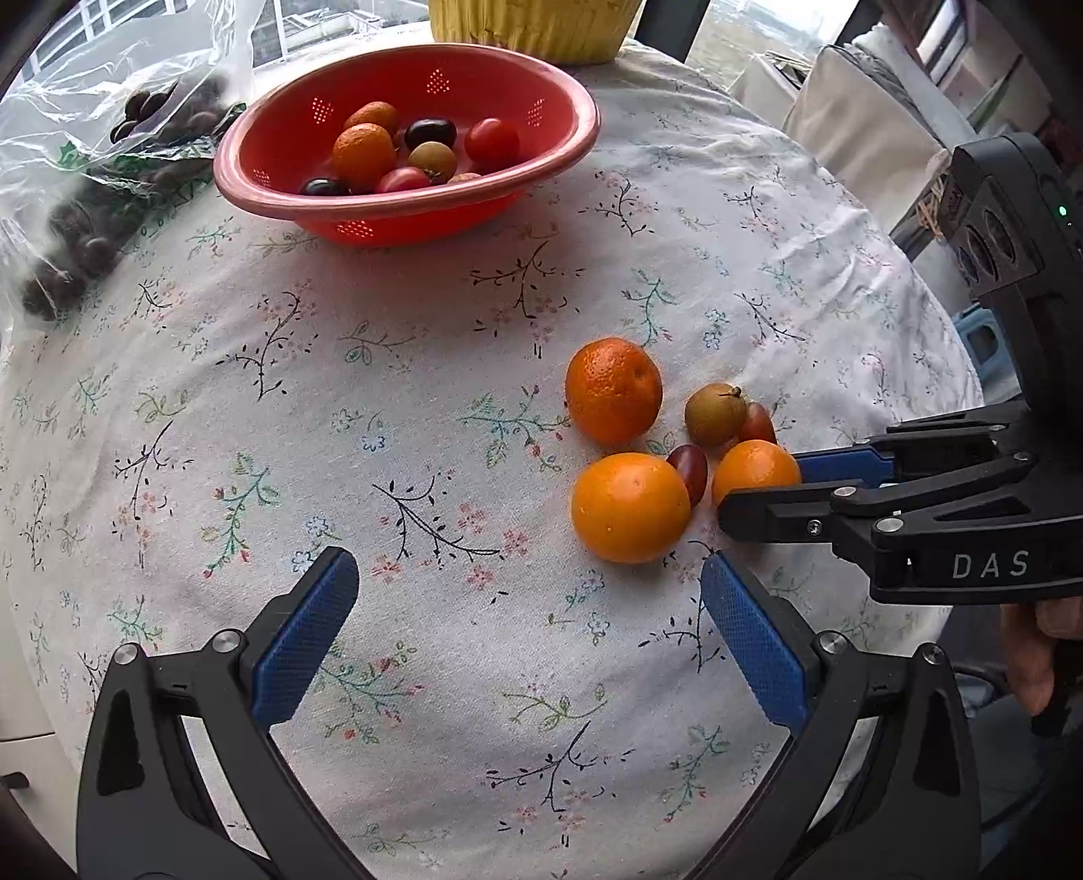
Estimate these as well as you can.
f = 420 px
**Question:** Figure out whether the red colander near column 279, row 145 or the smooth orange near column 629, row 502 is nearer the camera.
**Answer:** The smooth orange.

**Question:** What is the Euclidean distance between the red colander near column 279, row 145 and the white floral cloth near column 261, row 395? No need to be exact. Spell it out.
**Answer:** One hundred fifty-one millimetres.

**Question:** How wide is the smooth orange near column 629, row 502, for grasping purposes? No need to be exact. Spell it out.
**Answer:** Thirty-nine millimetres.

